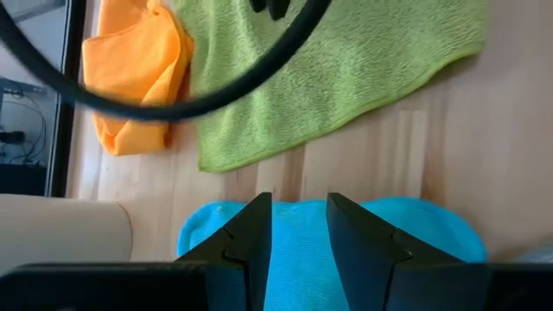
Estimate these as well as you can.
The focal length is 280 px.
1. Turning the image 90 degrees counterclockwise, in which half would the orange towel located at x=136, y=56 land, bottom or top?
bottom
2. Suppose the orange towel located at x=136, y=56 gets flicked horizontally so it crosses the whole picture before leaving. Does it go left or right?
right
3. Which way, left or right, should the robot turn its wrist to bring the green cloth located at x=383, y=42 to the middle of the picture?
right
